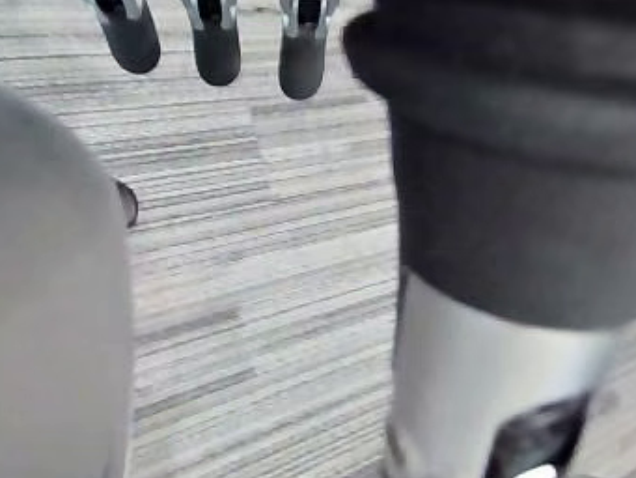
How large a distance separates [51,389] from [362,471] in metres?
0.600

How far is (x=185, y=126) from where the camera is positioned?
22.77 inches

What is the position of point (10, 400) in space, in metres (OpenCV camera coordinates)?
(-0.065, 0.034, 0.117)

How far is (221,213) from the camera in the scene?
59.5 centimetres

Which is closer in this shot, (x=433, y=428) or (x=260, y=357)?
(x=433, y=428)

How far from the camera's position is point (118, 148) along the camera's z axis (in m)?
0.539

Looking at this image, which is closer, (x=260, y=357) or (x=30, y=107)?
(x=30, y=107)

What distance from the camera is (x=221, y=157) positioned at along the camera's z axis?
23.58 inches

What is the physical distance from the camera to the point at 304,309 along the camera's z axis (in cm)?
64.3

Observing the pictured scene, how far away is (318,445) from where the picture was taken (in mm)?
638

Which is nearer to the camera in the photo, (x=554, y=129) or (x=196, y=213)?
(x=554, y=129)

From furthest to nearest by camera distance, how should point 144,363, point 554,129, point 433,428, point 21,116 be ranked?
1. point 144,363
2. point 21,116
3. point 433,428
4. point 554,129

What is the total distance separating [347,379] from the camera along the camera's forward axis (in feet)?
2.193

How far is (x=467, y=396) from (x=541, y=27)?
43 mm

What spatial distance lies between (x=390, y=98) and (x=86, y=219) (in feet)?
0.302

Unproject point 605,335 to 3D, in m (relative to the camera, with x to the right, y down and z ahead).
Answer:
(0.032, 0.011, 0.068)

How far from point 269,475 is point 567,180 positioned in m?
0.609

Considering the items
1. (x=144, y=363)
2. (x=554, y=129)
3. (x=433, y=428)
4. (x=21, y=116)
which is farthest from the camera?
(x=144, y=363)

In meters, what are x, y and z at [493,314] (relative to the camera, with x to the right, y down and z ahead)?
(0.019, 0.008, 0.064)

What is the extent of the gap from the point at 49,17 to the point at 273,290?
0.355m

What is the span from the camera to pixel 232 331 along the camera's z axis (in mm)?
593

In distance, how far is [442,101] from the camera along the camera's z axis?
5.5cm

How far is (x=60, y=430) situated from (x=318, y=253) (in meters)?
0.537
